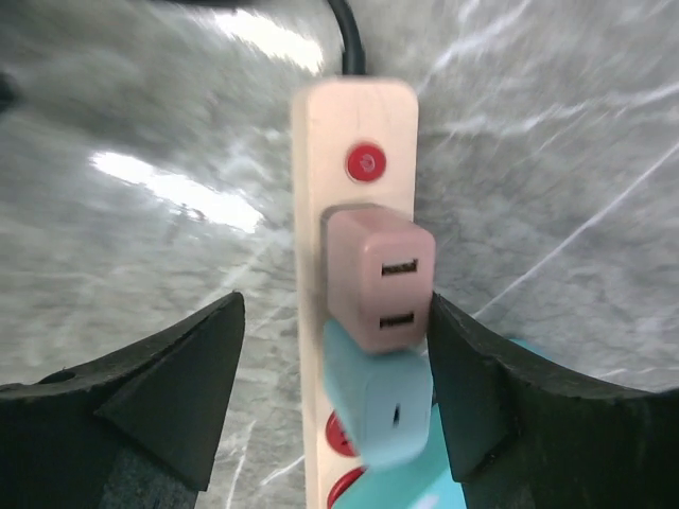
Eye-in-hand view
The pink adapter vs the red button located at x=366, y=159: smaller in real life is the red button.
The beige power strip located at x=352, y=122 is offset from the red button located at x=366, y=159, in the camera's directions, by 0.5 centimeters to the left, 1.3 centimeters up and 0.4 centimeters back.
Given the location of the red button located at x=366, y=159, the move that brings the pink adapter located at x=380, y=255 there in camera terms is 0.2 centimeters to the left, 3.7 centimeters up and 3.7 centimeters forward.
